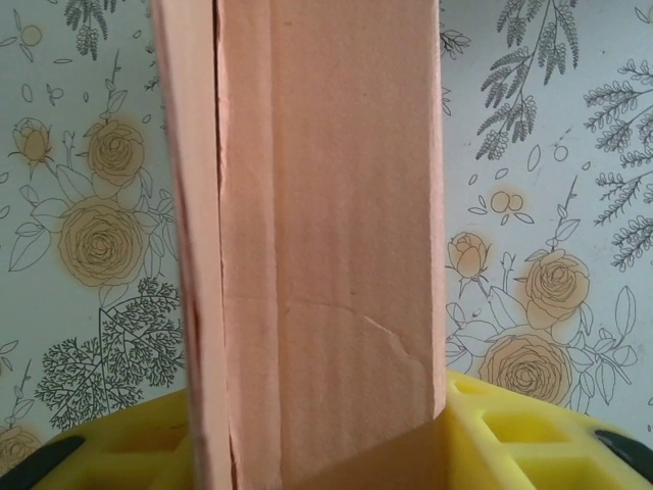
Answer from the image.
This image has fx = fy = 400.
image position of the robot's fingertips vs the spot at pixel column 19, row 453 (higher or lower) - higher
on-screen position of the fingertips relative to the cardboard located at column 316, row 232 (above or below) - below
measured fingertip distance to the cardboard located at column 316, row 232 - 4.6 centimeters
